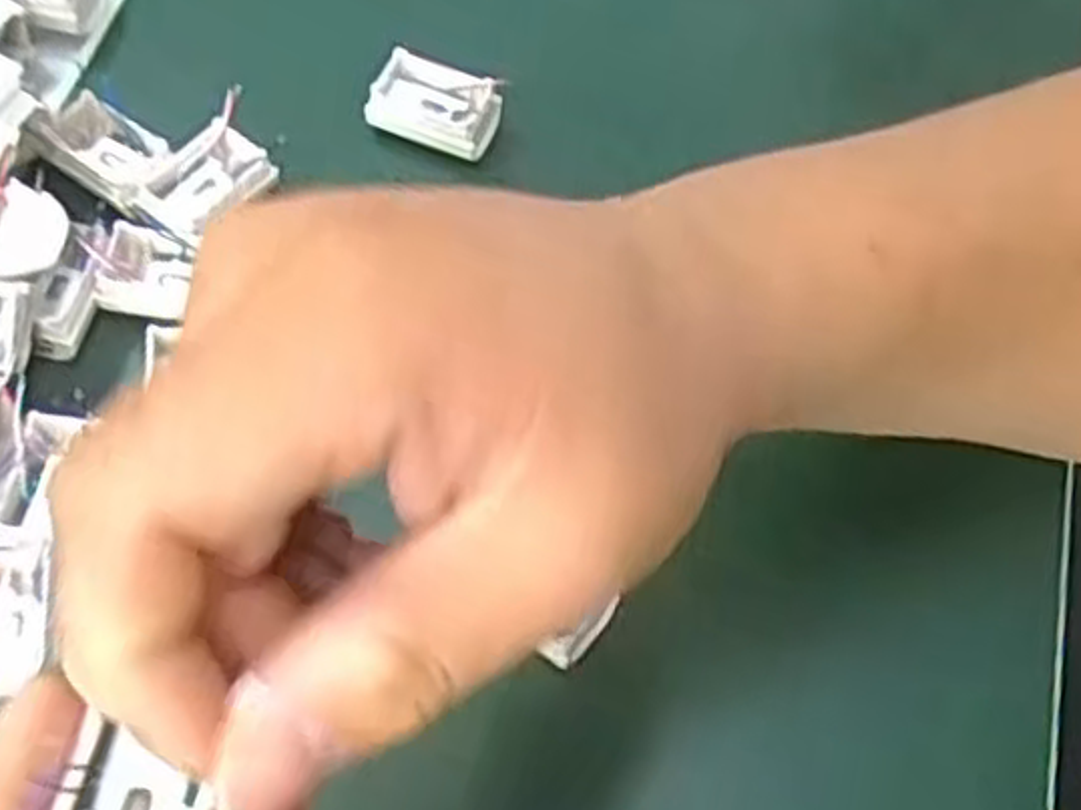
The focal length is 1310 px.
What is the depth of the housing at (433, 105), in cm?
37.9
